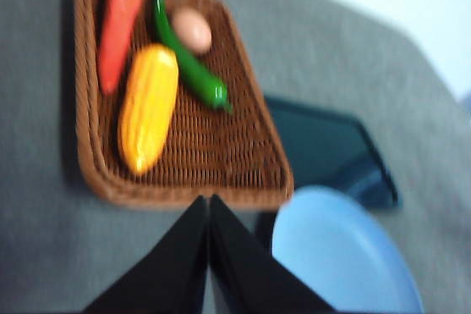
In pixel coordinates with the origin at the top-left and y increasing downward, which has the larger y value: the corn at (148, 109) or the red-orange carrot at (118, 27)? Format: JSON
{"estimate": "the corn"}
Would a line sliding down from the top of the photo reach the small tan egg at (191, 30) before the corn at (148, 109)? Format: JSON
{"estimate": "yes"}
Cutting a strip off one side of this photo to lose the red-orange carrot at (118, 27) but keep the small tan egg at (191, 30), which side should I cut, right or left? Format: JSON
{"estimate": "left"}
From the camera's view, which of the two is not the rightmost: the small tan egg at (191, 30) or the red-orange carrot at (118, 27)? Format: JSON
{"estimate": "the red-orange carrot"}
